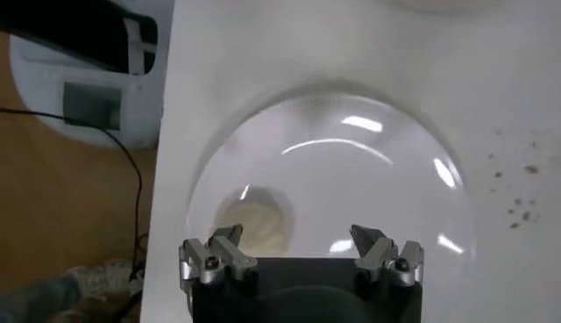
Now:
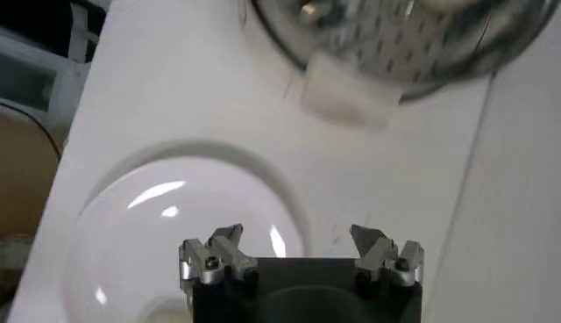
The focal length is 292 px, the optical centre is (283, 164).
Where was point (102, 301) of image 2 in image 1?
hidden
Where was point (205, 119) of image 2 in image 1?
[314, 34]
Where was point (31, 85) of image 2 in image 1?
[103, 109]
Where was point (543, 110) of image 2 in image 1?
out of view
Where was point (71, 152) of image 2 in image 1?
[175, 108]
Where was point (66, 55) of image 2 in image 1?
[126, 71]
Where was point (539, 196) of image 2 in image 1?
out of view
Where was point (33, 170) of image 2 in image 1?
[121, 196]
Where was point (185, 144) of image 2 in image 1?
[299, 69]
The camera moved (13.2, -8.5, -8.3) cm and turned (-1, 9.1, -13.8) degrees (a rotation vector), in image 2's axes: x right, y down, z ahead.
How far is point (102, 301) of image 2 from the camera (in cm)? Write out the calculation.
Match in image 1: hidden, so can't triangulate
Depth ≈ 39.8 cm
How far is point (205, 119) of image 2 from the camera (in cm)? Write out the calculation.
Match in image 1: (314, 34)
Lens distortion: small
With the camera's turn undone = (314, 34) rotated by (1, -9.1, 13.8) degrees = (299, 35)
Disparity in x = 299 − 205 = 94 px
Pixels from centre = 299 − 283 = 16 px
Depth = (focal length × move right − pixels from centre × move ahead) / disparity = (292 × 13.2 − 16 × (-8.3)) / 94 = (3854.4 − (-132.8)) / 94 = 3987.2 / 94 = 42.4 cm
